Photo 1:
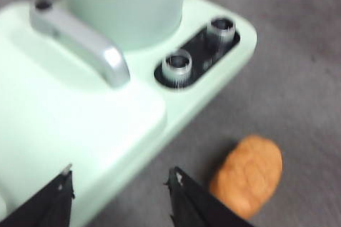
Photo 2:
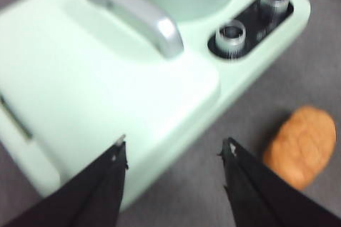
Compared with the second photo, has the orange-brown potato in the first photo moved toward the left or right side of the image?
left
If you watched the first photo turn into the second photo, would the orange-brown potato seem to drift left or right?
right
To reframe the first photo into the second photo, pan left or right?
left
